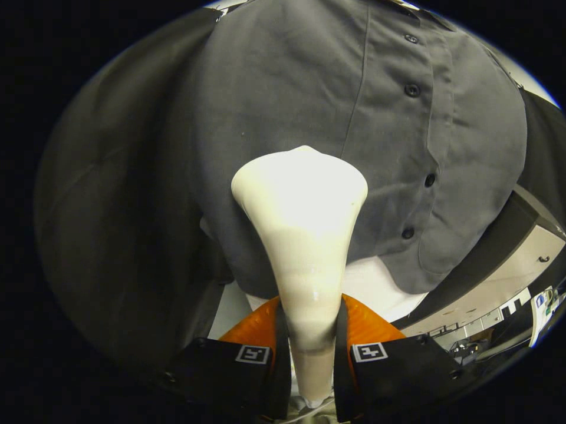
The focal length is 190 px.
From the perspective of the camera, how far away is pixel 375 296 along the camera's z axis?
0.862 ft

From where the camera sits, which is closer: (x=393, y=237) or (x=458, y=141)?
(x=458, y=141)

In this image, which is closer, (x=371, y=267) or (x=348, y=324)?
(x=348, y=324)

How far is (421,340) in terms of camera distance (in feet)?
0.165

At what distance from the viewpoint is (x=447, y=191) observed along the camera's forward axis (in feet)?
0.533

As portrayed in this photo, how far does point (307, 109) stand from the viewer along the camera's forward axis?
0.458 feet

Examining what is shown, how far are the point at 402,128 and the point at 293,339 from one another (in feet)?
0.705

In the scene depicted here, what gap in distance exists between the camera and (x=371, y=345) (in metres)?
0.059

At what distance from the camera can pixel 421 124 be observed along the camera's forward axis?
0.129m

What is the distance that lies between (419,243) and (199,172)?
0.280 meters

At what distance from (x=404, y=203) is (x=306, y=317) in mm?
161

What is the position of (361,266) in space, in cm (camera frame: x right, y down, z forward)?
(10.6, 8.6, 24.0)

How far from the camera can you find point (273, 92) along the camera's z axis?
0.130 meters

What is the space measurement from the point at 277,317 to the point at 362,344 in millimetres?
55

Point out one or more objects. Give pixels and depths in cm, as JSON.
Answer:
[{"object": "cream-white garment steamer", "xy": [302, 235], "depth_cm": 11.5}, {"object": "button placket", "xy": [413, 91], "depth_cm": 11.3}, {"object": "grey button-up shirt", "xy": [307, 95], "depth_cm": 13.2}]

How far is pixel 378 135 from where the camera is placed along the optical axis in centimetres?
14.4

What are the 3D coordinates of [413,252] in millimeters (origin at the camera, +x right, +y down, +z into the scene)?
(177, 63, 216)

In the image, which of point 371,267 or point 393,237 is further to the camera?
point 371,267
